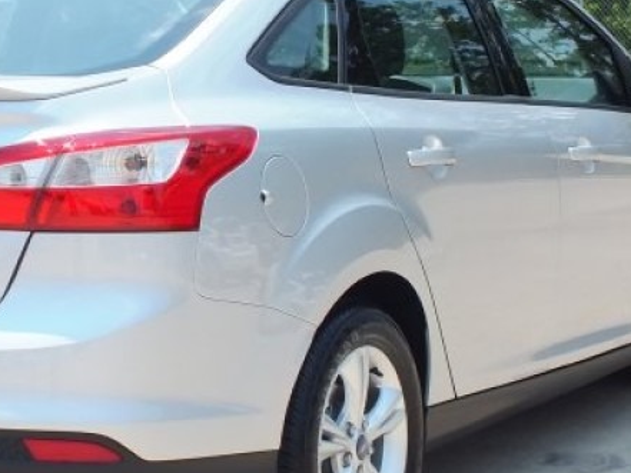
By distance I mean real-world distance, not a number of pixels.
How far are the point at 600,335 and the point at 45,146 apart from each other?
8.50ft

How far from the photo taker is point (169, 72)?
3993mm

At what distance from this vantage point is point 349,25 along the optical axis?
472 cm

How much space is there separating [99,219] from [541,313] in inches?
79.2

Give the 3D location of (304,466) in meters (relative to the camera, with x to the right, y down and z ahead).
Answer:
(-0.03, 0.54, 4.02)

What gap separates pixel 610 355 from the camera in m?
5.82

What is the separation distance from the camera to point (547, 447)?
5950 millimetres

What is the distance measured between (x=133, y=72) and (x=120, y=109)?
0.20 m

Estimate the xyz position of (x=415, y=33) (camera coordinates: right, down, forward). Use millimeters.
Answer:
(292, -596, 5048)

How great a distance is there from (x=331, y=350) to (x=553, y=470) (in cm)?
175

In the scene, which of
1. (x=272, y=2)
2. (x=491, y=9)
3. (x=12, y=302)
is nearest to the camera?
(x=12, y=302)

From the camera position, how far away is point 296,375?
13.2 ft

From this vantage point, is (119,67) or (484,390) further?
(484,390)

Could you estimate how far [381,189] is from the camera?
14.5ft

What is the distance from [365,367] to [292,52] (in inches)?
32.9

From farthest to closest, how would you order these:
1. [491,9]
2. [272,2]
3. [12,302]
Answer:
[491,9], [272,2], [12,302]

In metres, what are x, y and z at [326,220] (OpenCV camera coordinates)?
(0.03, -0.04, 4.15)

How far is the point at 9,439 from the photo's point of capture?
3609 mm

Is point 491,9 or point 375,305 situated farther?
point 491,9

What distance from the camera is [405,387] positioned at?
451 centimetres

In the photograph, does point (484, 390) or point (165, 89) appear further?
point (484, 390)

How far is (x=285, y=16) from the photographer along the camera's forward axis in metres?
4.44

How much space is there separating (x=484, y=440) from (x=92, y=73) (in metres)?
2.60
